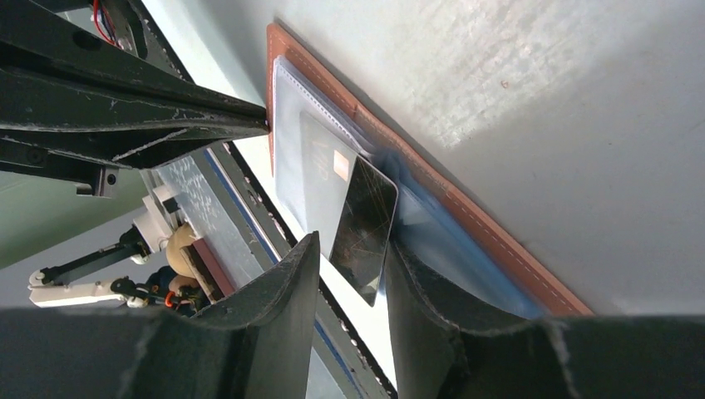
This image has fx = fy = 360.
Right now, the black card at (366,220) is 0.011 m from the gripper tips.
